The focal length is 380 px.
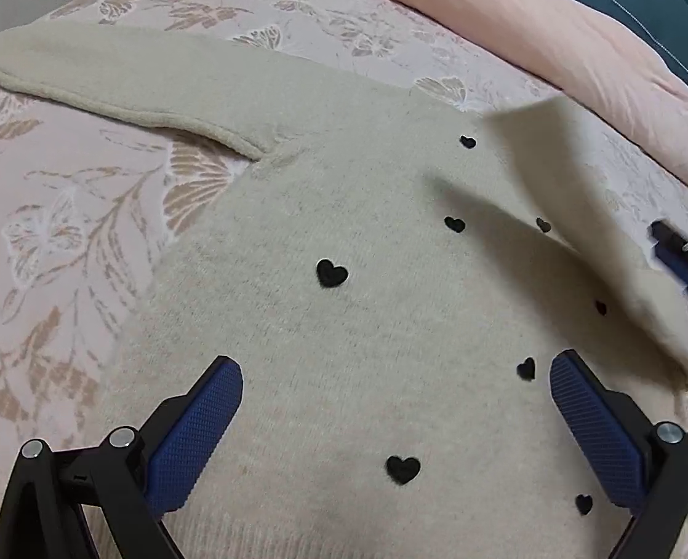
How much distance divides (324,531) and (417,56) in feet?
1.962

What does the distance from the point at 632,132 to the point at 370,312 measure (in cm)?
102.8

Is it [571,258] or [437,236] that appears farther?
[571,258]

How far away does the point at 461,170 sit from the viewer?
35.6cm

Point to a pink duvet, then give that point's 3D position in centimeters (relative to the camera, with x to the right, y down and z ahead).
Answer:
(518, 11), at (36.2, -57.6, 60.3)

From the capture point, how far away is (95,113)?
0.250 metres

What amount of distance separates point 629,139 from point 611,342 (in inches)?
33.86

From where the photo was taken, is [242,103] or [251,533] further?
[242,103]

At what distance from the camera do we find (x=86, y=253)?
0.652 ft

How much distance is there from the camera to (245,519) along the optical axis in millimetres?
154

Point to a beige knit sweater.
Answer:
(345,350)

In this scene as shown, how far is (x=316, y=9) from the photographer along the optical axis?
0.482 meters

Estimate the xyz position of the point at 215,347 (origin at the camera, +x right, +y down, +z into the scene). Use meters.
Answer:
(-0.070, 0.037, 0.194)

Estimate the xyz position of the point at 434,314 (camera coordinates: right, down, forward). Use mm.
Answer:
(62, 25, 255)

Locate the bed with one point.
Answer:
[25,238]

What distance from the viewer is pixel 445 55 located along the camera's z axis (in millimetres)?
555

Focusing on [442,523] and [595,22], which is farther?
[595,22]

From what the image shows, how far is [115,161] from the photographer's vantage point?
0.778 feet

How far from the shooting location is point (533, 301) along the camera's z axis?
0.295 metres

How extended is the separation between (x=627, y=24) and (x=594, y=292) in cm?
159.9
